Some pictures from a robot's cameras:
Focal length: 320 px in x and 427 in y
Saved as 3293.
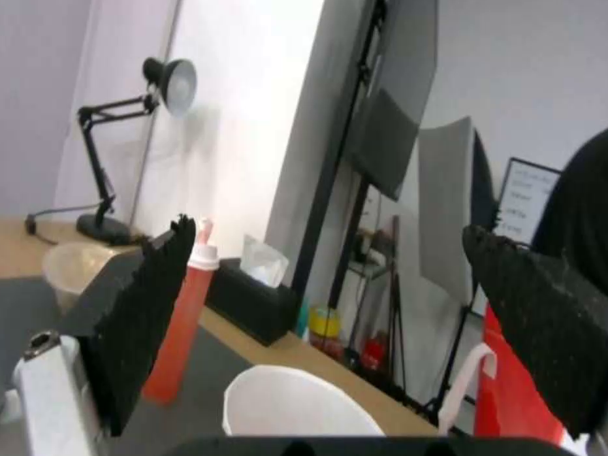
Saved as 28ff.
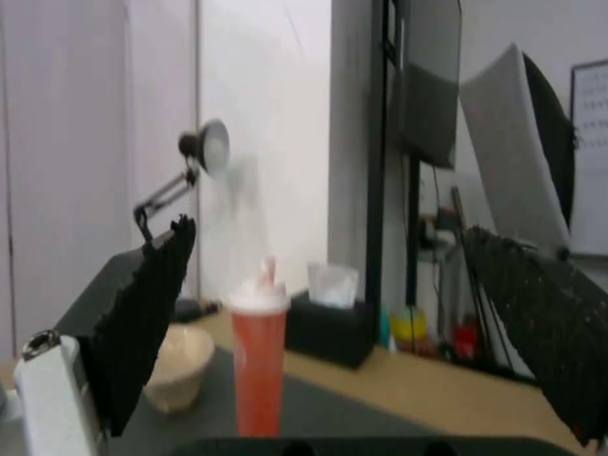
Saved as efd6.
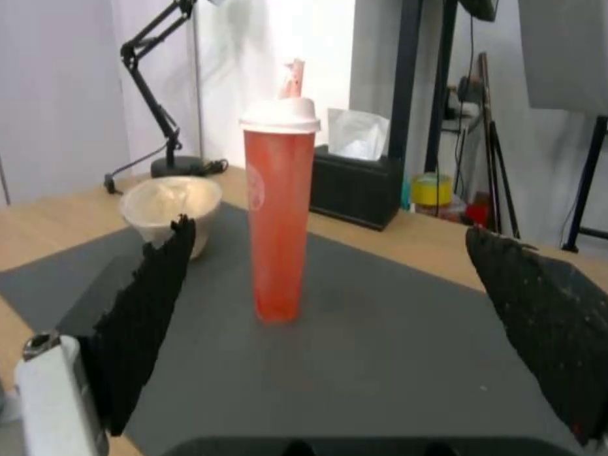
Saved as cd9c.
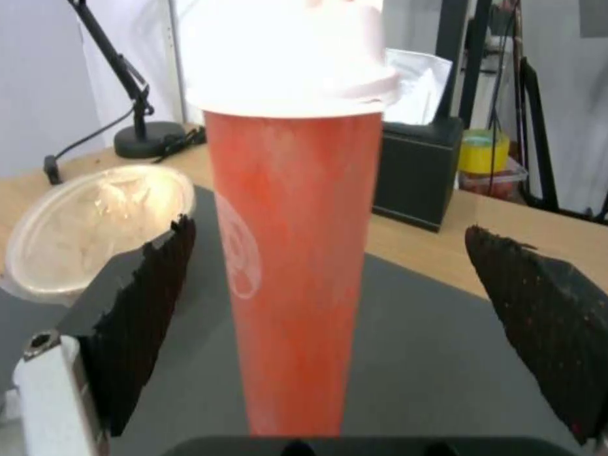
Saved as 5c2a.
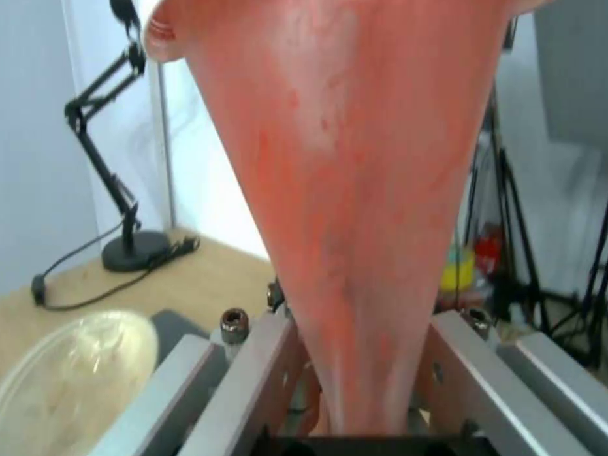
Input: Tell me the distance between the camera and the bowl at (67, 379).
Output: Around 377 mm.
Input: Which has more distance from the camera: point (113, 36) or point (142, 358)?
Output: Point (113, 36).
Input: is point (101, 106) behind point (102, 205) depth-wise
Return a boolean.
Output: False
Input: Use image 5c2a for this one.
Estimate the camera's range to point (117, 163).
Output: Around 969 mm.
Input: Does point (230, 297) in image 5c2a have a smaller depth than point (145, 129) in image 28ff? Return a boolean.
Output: True
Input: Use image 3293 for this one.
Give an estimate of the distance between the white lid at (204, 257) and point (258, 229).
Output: Around 490 mm.
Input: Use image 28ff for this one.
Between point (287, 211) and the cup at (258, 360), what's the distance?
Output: Around 570 mm.
